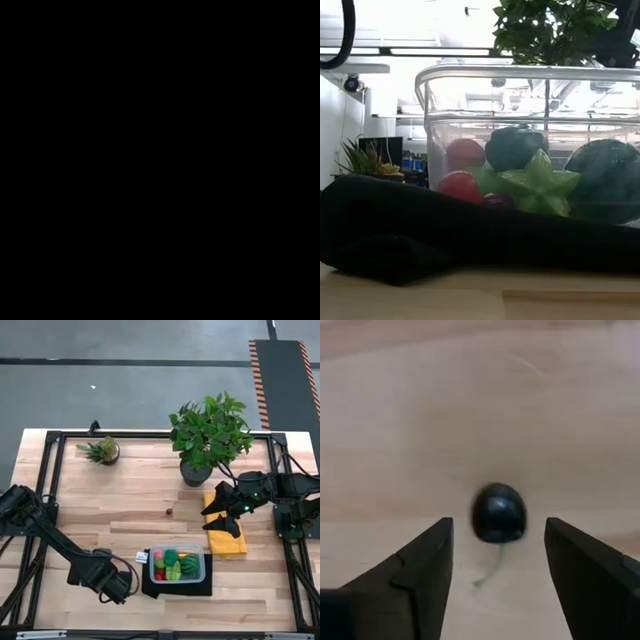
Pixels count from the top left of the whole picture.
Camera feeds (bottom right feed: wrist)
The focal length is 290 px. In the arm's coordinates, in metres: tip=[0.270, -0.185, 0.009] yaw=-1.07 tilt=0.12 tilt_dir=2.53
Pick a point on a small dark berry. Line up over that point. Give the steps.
Small dark berry: at (499, 513)
Spot straight below the gripper: (505, 519)
Error right in the image: about -0.003 m
Error up in the image: about 0.003 m
Image right, in the arm's axes = (cos(yaw), sin(yaw)) = (cos(-1.07), sin(-1.07)) = (0.480, -0.877)
Image up, in the arm's axes = (-sin(yaw), cos(yaw)) = (0.877, 0.480)
Move = error right * image right + error up * image up = -0.003 * (0.480, -0.877) + 0.003 * (0.877, 0.480) = (0.001, 0.004) m
Goal = tip + move = (0.270, -0.185) + (0.001, 0.004) = (0.271, -0.181) m
Distance to move = sqrt(0.001^2 + 0.004^2) = 0.004 m
Lined up before the move (within 0.02 m)? 0.004 < 0.02, so yes
